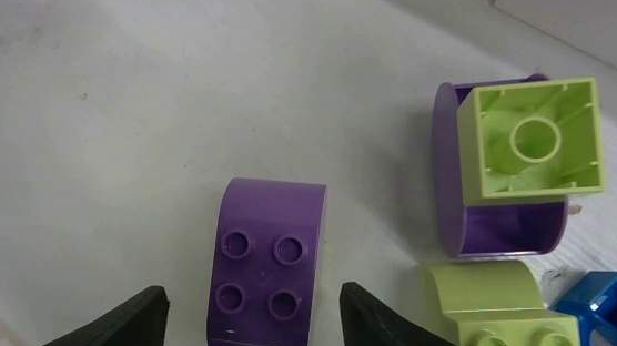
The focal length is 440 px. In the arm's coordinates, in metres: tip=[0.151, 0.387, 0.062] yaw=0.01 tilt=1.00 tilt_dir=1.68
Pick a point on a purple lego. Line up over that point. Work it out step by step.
Purple lego: at (270, 217)
Where the gripper would land: (253, 293)
Offset right in the picture ≈ 0.009 m
Offset up in the picture ≈ 0.023 m
Picture right, in the arm's axes = (cos(yaw), sin(yaw)) = (cos(0.01), sin(0.01)) = (1.000, 0.010)
Picture up, in the arm's axes = (-sin(yaw), cos(yaw)) = (-0.010, 1.000)
Move = offset right × picture right + offset up × picture up = 0.009 × (1.000, 0.010) + 0.023 × (-0.010, 1.000) = (0.009, 0.023) m
New position = tip + move = (0.151, 0.387) + (0.009, 0.023) = (0.160, 0.410) m
Length of the move = √(0.009² + 0.023²) = 0.025 m
Lined up to begin with (within 0.02 m)? 0.025 ≥ 0.02, so no
